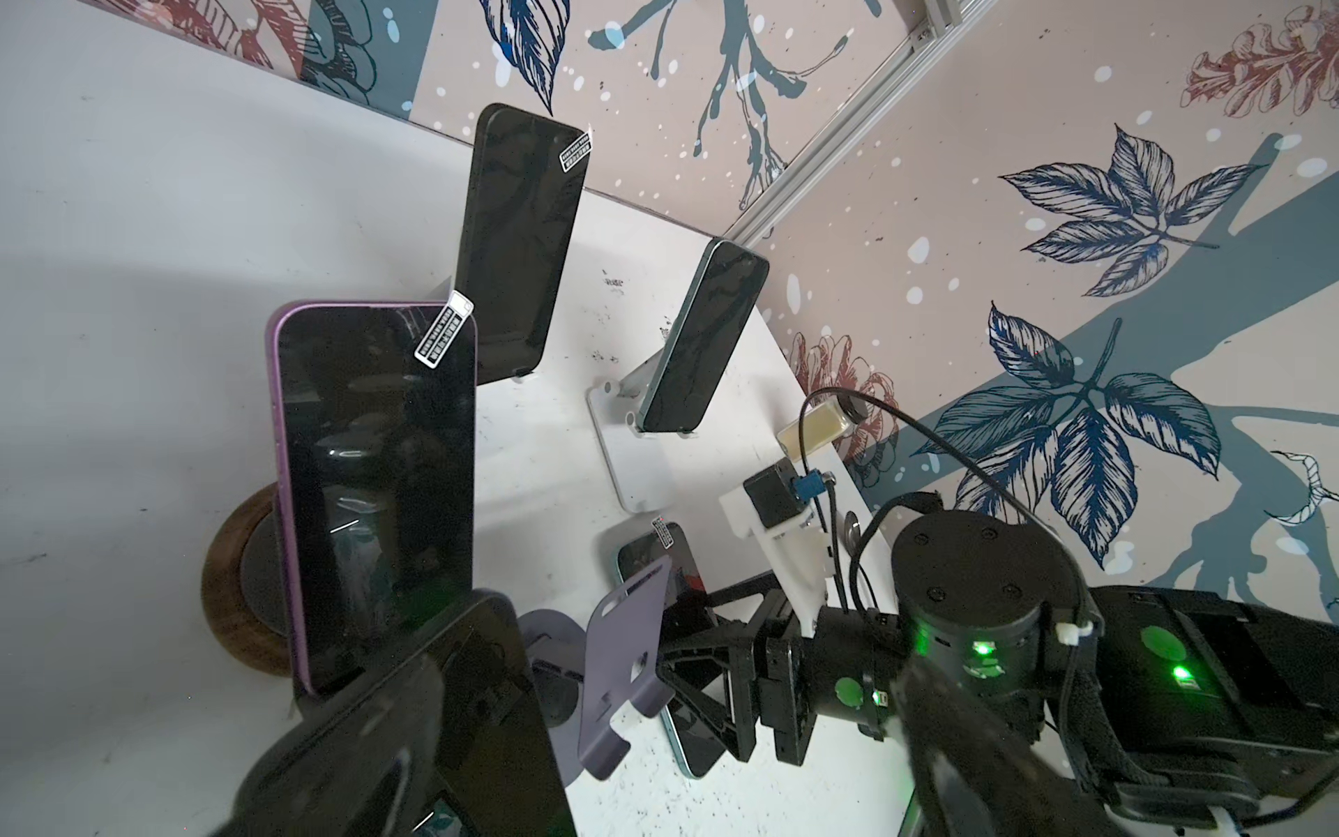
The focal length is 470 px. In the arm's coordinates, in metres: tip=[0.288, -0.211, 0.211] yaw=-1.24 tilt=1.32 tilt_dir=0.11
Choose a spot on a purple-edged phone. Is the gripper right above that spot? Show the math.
Purple-edged phone: pixel (378, 493)
Where the gripper would land: (489, 747)
Gap right in the picture ~ -0.055 m
Gap up in the picture ~ 0.075 m
Picture right, in the arm's axes = (cos(yaw), sin(yaw)) = (cos(-1.24), sin(-1.24)) = (0.325, -0.946)
Picture up, in the arm's axes = (-sin(yaw), cos(yaw)) = (0.946, 0.325)
Move = gap right * picture right + gap up * picture up = -0.055 * (0.325, -0.946) + 0.075 * (0.946, 0.325) = (0.053, 0.076) m
Target = tip + move = (0.288, -0.211) + (0.053, 0.076) = (0.341, -0.135) m
Length of the move = sqrt(0.053**2 + 0.076**2) = 0.093 m
Lined up (within 0.02 m)? 0.093 >= 0.02, so no
